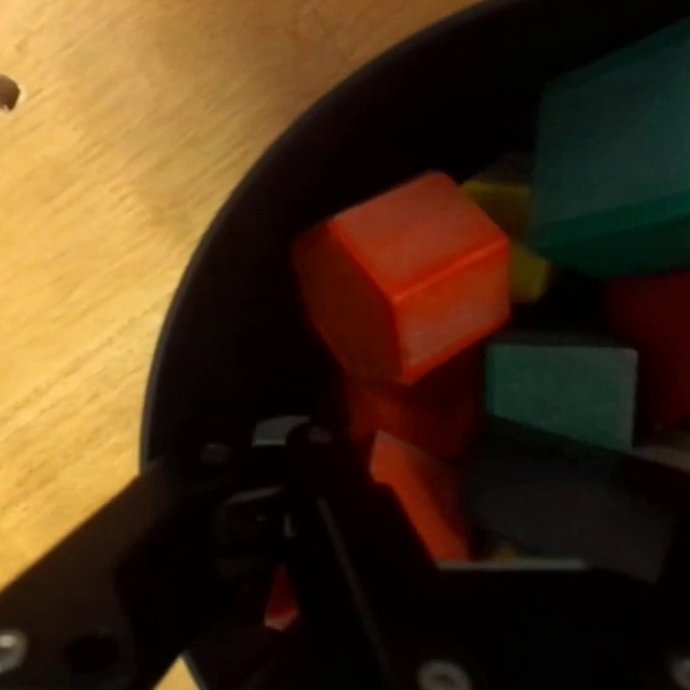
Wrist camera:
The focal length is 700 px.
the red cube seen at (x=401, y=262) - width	3.9 cm
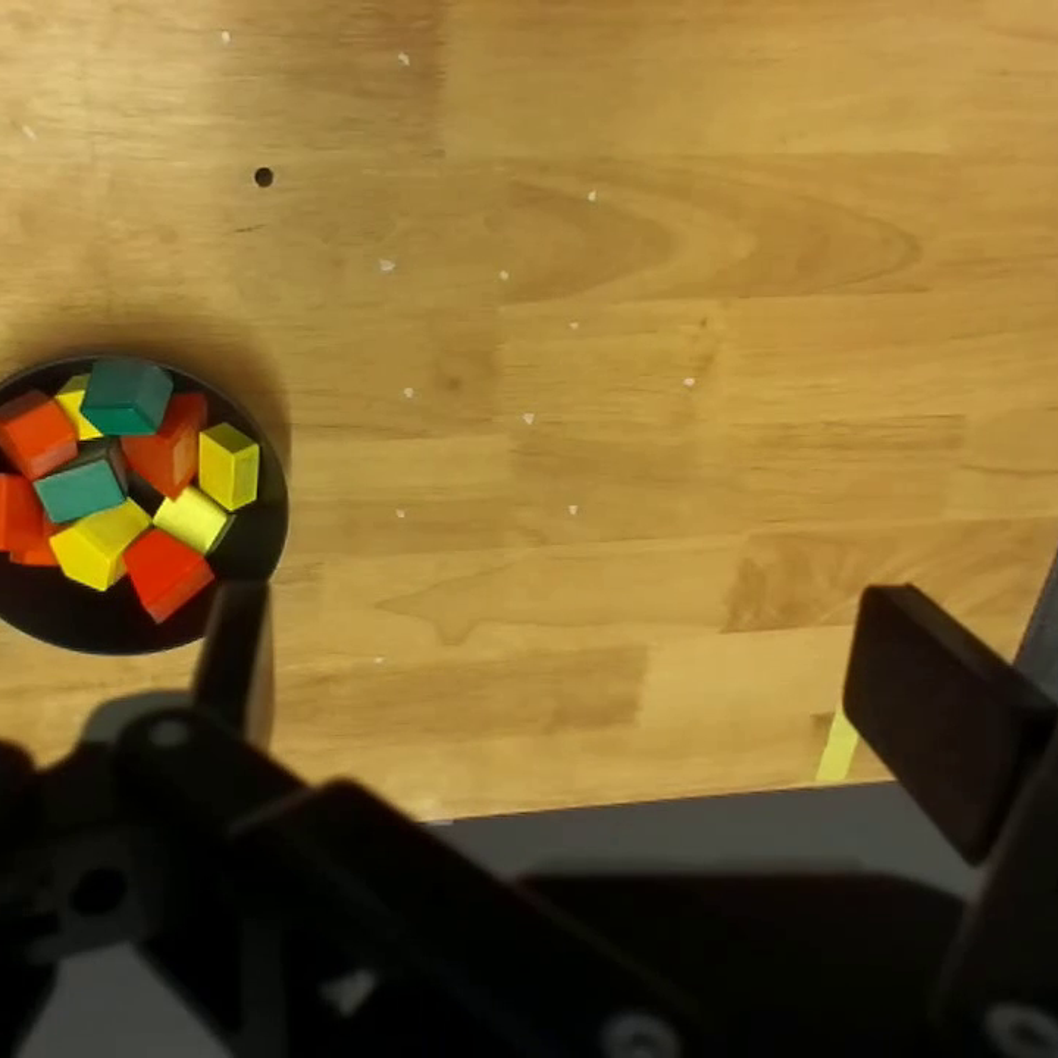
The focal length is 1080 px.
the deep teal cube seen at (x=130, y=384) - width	3.9 cm
